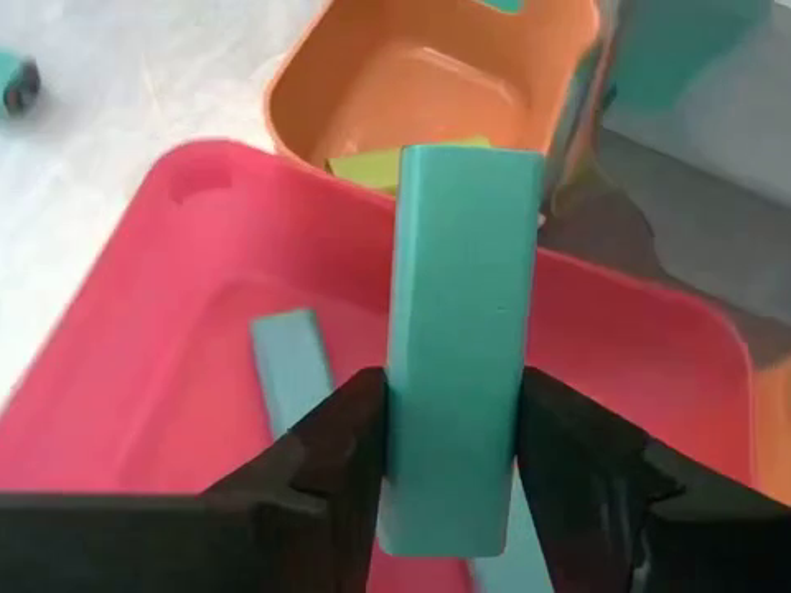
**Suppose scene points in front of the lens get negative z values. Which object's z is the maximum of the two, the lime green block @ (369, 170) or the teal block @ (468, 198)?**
The teal block.

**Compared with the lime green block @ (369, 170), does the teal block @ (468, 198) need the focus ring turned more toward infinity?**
No.

